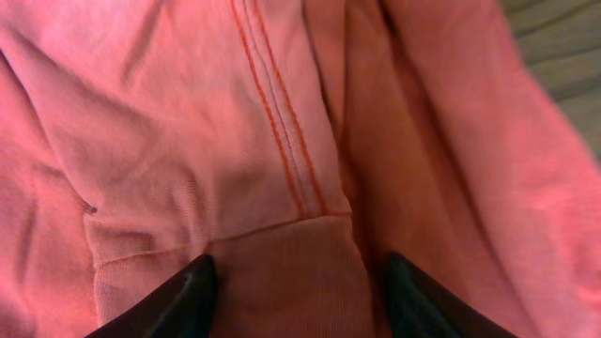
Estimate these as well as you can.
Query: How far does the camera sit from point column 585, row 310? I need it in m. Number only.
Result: 0.097
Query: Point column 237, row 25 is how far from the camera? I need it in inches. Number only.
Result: 4.2
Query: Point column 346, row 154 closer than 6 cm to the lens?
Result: nope
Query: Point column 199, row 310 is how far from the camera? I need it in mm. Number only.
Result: 82
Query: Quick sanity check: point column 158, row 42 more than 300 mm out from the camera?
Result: nope
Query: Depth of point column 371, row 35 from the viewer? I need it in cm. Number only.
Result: 11.1
